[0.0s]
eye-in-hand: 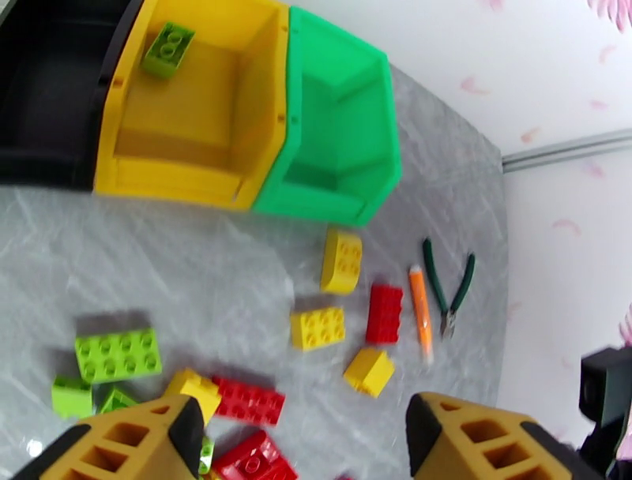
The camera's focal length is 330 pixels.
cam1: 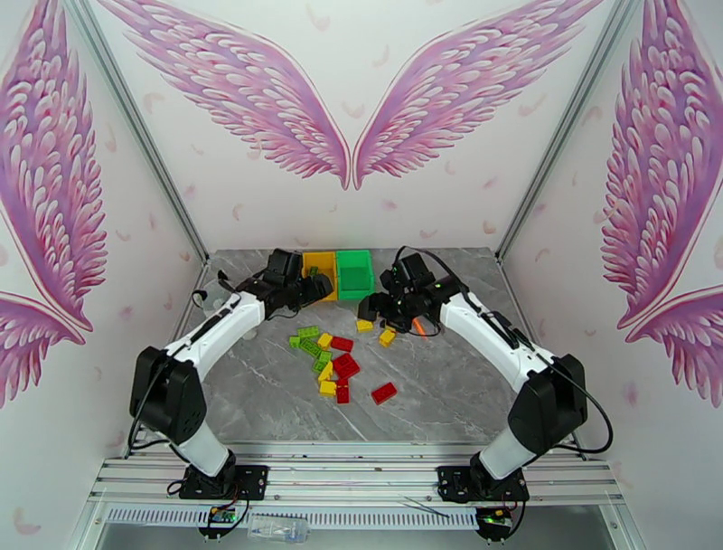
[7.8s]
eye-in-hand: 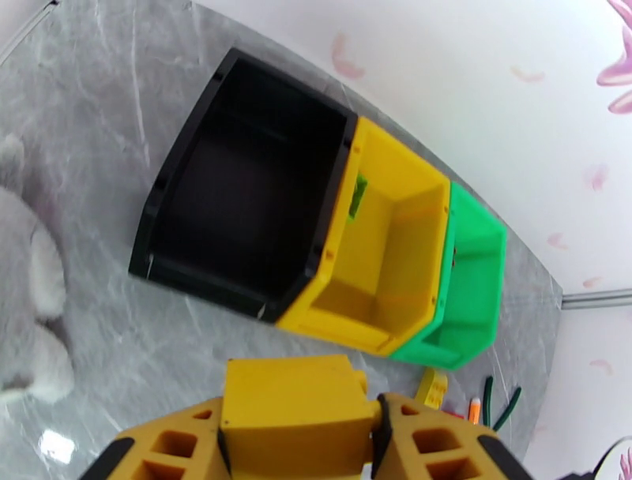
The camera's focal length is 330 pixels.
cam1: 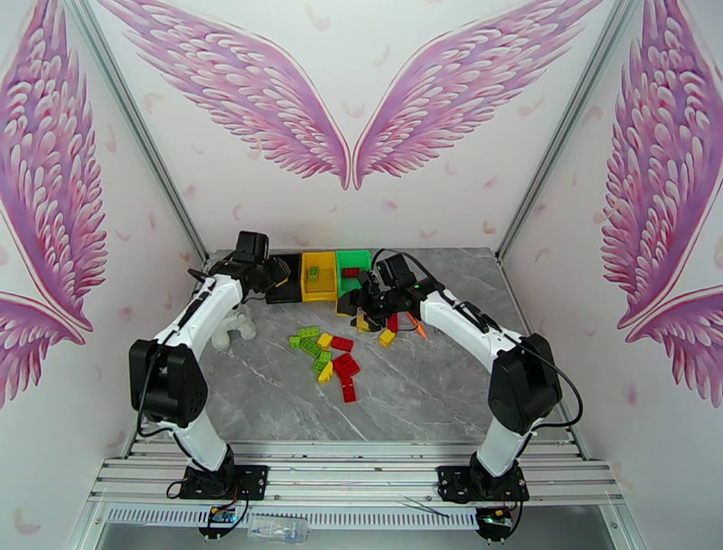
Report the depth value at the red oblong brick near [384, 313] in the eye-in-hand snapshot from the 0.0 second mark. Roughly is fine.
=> 34 centimetres
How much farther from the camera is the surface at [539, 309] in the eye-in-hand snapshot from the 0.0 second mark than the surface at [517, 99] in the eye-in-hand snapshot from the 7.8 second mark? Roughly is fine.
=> 31 centimetres
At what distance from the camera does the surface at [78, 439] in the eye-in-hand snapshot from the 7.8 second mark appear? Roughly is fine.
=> 19 centimetres
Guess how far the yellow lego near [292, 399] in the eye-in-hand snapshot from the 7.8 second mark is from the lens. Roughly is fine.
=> 8 centimetres
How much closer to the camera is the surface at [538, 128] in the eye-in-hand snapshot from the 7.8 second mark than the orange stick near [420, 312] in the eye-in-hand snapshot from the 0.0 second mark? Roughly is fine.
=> 10 centimetres
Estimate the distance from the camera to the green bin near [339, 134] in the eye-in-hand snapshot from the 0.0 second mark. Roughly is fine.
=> 34 centimetres
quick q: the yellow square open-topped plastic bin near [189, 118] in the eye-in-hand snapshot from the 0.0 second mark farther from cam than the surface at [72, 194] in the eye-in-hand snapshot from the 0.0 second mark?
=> yes
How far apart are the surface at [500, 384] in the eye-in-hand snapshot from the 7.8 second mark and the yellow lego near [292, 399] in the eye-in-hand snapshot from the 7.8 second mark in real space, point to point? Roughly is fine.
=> 54 centimetres
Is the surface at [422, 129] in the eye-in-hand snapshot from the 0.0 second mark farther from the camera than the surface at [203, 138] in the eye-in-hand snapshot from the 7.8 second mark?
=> yes
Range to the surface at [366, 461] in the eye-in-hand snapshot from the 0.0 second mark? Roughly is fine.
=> 34 centimetres
